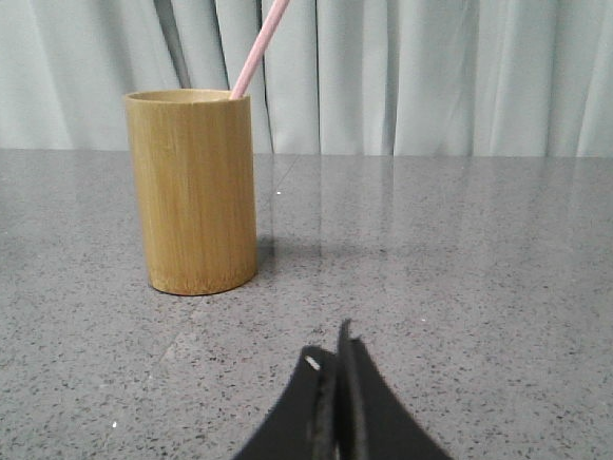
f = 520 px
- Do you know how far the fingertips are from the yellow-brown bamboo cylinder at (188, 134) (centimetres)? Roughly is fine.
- 24 cm
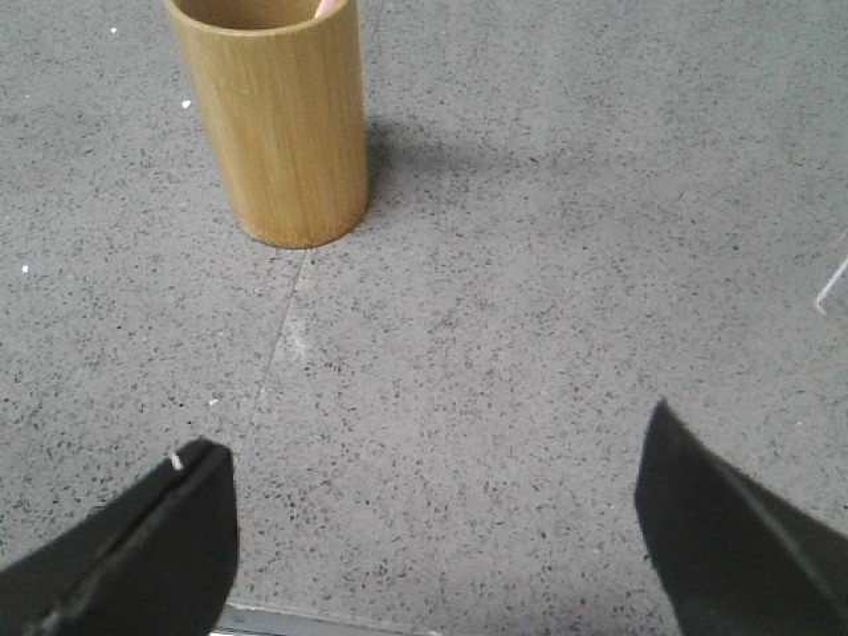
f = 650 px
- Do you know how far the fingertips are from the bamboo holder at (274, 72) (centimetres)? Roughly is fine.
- 21 cm
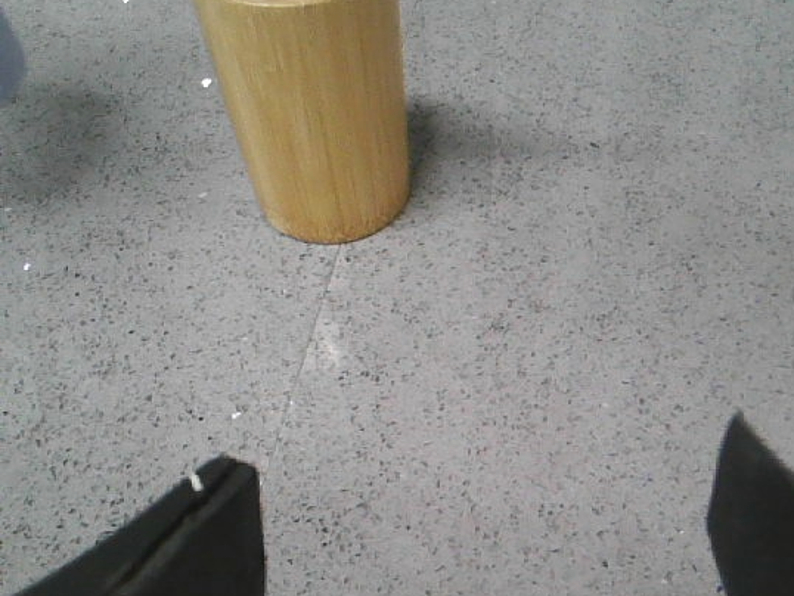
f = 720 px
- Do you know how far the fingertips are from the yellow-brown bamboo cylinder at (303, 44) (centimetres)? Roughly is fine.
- 21 cm
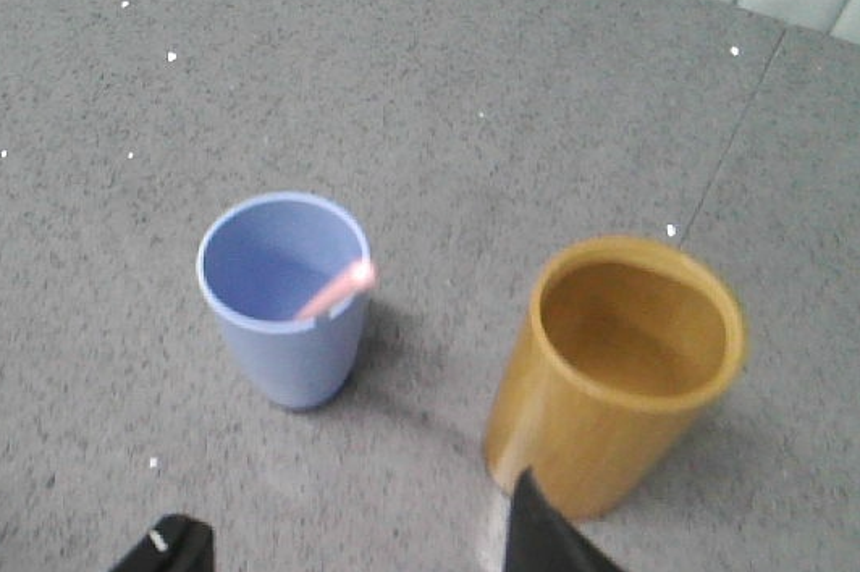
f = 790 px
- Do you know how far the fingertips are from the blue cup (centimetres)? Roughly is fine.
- 29 cm
